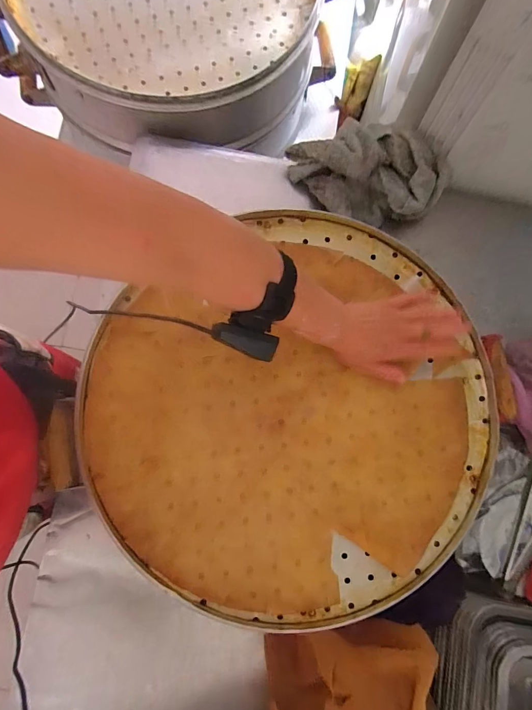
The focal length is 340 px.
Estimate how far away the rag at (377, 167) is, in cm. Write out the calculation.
Opposite edges: (287, 147), (439, 197)
Real size ≈ 25.8 cm
Size in pixels = √((439 - 287)² + (197 - 147)²) = 160 px
Depth = focal length × real size / size in pixels = 340 × 25.8 / 160 = 54.8 cm
